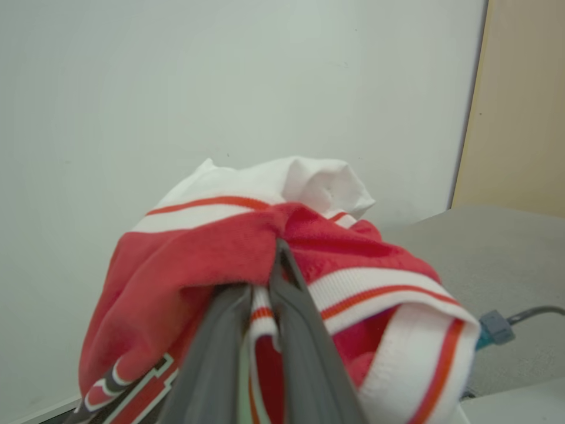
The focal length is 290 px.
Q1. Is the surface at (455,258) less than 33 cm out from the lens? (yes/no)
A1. no

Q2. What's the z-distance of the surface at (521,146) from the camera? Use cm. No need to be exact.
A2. 126 cm

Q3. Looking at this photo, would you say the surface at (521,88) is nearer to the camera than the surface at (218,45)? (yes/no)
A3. no

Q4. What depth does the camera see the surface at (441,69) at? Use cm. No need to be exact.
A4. 125 cm

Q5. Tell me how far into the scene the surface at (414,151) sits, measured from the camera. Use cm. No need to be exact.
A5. 128 cm

